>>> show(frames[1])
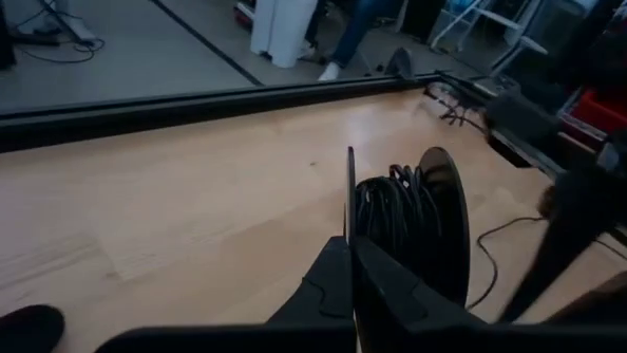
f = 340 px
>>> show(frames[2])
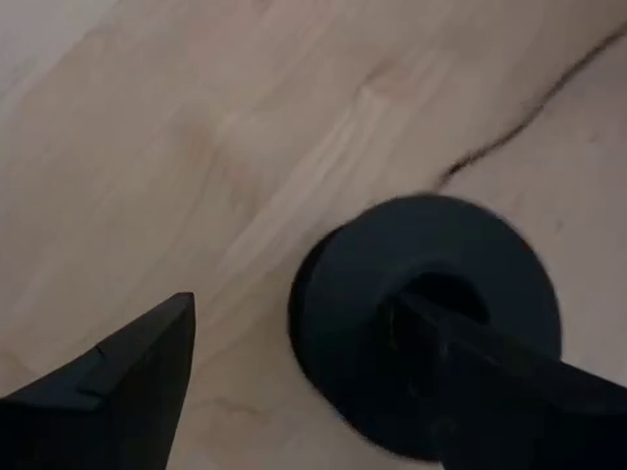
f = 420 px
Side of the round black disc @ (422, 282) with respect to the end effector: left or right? right
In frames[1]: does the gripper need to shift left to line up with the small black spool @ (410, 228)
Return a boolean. false
